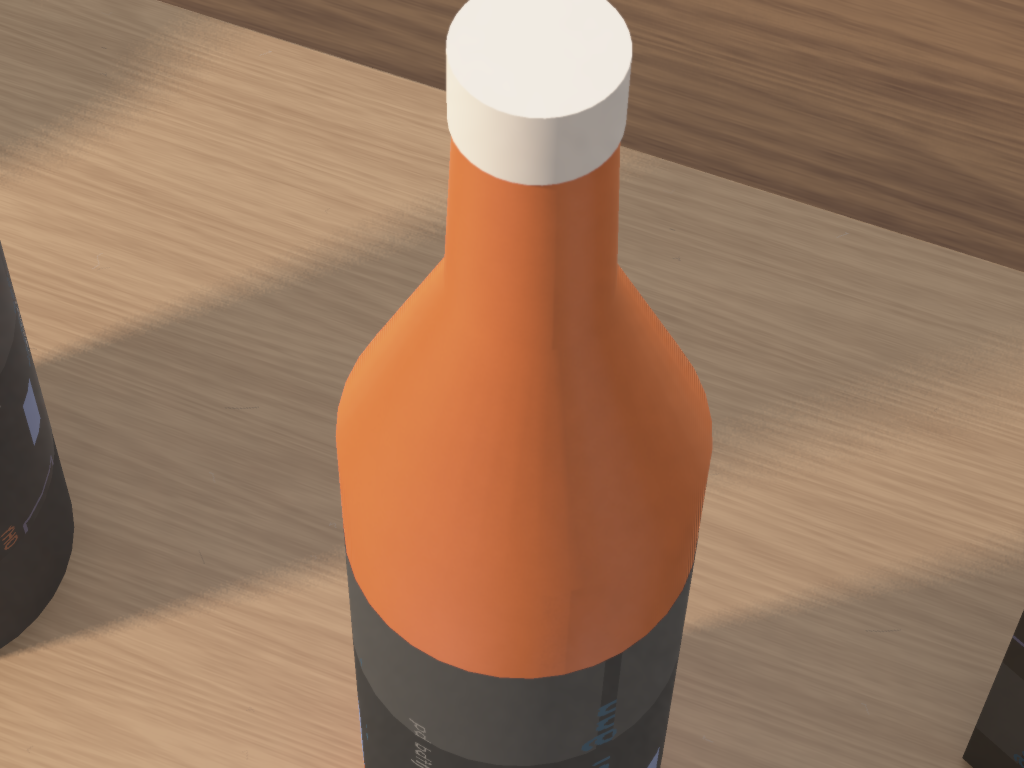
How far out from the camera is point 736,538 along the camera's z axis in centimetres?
67.9

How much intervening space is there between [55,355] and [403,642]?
0.253 m

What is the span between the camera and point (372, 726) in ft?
1.812

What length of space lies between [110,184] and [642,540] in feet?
1.107

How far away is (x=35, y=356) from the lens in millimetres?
710

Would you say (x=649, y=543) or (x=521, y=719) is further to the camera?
(x=521, y=719)

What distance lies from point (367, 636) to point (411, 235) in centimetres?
24.6

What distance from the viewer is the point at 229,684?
651 millimetres

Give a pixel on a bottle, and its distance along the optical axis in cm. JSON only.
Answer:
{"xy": [523, 435], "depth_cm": 43.7}

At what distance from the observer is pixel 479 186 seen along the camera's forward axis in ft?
1.296

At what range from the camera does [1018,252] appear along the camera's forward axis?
1794mm

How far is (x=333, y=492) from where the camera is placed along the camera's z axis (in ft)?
2.248

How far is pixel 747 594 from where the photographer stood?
669 mm

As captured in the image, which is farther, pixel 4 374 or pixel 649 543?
pixel 4 374

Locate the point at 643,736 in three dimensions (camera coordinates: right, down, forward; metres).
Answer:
(0.030, 0.081, 0.542)

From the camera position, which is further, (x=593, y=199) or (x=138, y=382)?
(x=138, y=382)

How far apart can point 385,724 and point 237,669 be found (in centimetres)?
12.4

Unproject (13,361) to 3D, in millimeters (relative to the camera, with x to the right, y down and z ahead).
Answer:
(-124, -6, 588)
